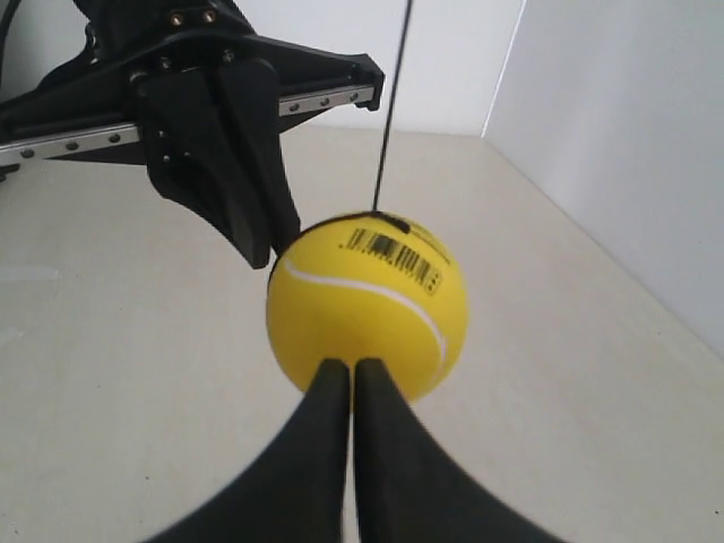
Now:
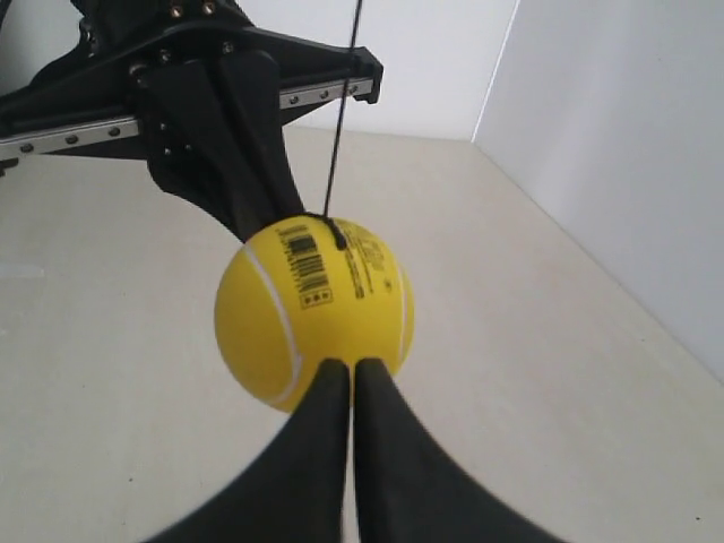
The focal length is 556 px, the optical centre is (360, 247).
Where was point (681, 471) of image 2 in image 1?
[699, 467]
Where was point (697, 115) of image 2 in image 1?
[711, 107]
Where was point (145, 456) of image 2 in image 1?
[159, 455]
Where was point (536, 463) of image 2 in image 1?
[552, 460]
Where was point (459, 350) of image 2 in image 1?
[472, 346]
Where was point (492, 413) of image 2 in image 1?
[506, 410]
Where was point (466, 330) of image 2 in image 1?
[479, 327]
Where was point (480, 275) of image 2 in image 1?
[491, 271]
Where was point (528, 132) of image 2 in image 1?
[539, 127]
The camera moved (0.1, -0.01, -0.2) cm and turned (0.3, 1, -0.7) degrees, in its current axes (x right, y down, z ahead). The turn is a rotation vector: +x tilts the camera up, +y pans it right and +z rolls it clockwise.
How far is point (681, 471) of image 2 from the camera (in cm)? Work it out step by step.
Same point in image 1: (699, 467)
Lens distortion: small
Corrected for the turn = (699, 467) rotated by (-0.3, -1, 0.7) degrees = (684, 472)
Disparity in x = 684 - 681 = 3 px, too small to triangulate
Estimated depth ≈ 42.1 cm
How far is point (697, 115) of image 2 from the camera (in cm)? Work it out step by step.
Same point in image 1: (711, 107)
Lens distortion: small
Corrected for the turn = (711, 107) rotated by (-0.3, -1, 0.7) degrees = (699, 116)
Disparity in x = 699 - 697 = 2 px, too small to triangulate
Estimated depth ≈ 56.4 cm
